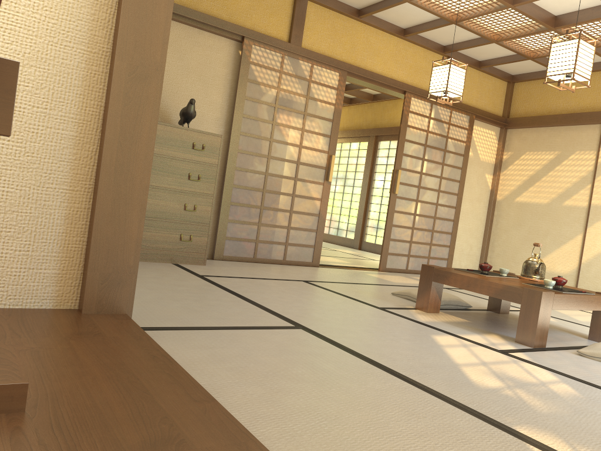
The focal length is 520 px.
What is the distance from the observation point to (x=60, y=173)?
1947 millimetres

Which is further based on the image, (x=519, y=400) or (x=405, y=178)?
(x=405, y=178)

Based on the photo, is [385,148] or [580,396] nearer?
[580,396]

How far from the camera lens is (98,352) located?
1561 mm

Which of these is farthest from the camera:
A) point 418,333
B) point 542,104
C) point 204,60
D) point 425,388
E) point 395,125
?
point 395,125

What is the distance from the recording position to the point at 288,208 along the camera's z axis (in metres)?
5.71

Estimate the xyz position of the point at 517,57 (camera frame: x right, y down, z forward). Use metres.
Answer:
(2.78, -2.14, 6.66)

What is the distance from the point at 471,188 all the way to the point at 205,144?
4352 mm

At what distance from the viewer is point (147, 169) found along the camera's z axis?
2.04 m

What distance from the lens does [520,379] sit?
2418 mm

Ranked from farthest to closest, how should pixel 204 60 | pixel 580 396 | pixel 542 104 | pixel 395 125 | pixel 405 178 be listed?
pixel 395 125 > pixel 542 104 > pixel 405 178 > pixel 204 60 > pixel 580 396

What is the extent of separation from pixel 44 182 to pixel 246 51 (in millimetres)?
3700

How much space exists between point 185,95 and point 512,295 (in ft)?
11.4

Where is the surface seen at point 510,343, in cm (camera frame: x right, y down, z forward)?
(129, 73, 320)

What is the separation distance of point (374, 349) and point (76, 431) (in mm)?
1754

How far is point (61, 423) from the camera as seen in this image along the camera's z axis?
3.55ft

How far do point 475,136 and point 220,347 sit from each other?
6129 millimetres

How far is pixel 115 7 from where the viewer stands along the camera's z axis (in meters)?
1.99

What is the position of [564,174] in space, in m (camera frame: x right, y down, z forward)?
(3.49, -0.68, 6.87)

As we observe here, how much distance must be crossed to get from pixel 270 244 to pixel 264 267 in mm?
471

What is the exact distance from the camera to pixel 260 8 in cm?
539

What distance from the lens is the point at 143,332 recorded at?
6.04ft

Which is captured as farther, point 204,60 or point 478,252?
point 478,252
